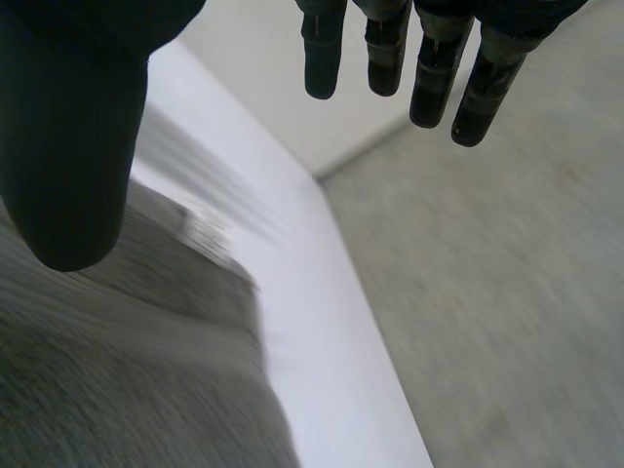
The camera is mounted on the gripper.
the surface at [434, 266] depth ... 68 cm
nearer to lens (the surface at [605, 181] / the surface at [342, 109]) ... the surface at [605, 181]
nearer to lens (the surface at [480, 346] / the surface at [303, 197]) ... the surface at [480, 346]
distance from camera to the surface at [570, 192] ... 61 cm
